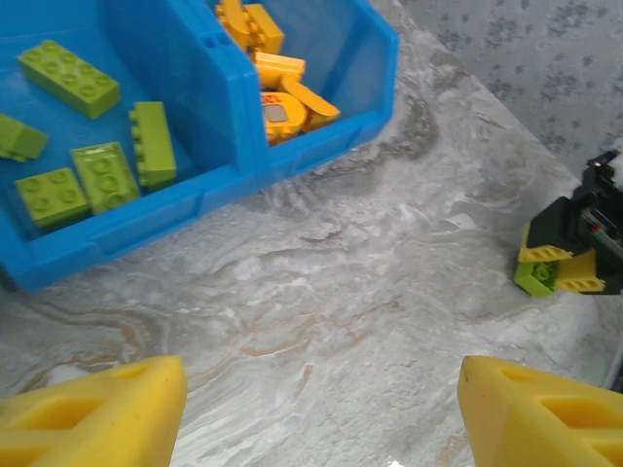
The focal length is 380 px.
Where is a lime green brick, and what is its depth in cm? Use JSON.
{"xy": [70, 78], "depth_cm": 29.1}
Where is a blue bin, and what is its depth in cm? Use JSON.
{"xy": [169, 53], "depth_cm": 26.2}
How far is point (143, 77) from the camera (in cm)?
31.7
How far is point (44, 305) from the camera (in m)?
0.24
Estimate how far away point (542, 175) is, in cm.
48.7
